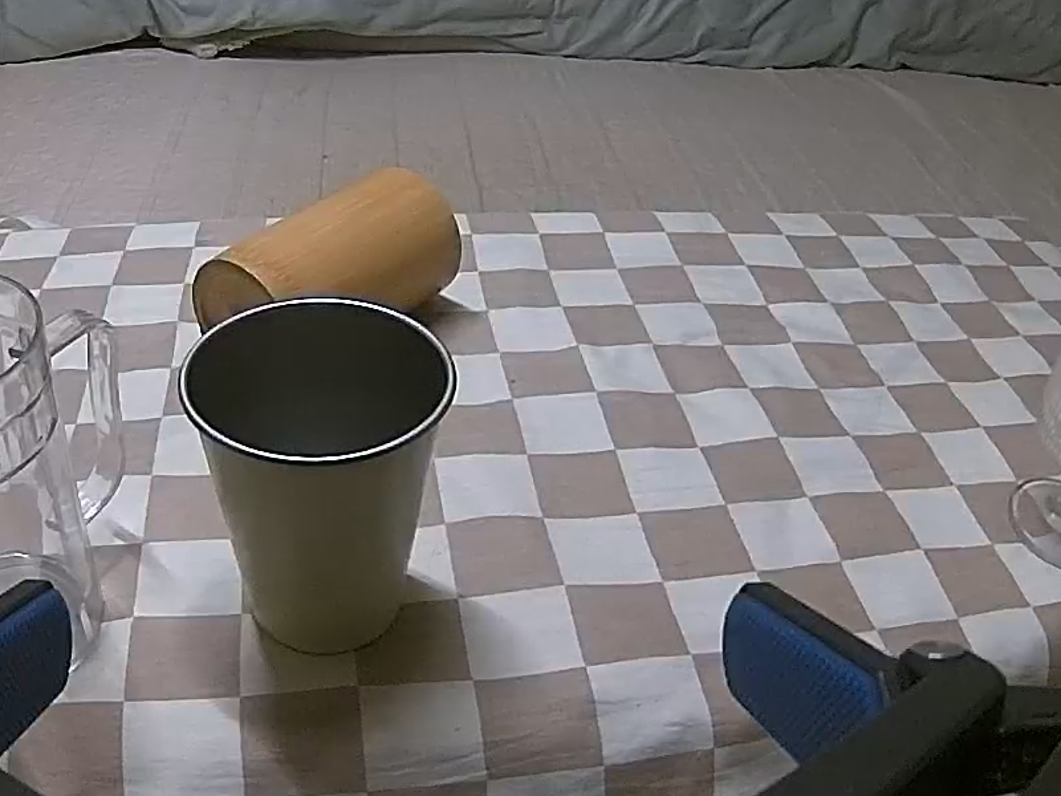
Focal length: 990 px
Would a 10 cm slot accommodate the metal cup at (314, 399) widthwise?
Yes
From end to end, how long is the metal cup at (314, 399)?
~11.5 cm
Need the farther of the metal cup at (314, 399) and the checkered cloth from the camera.
The checkered cloth
Taking depth into account, what's the distance between the checkered cloth at (690, 406) and the bamboo cup at (381, 238)?
~16.6 cm
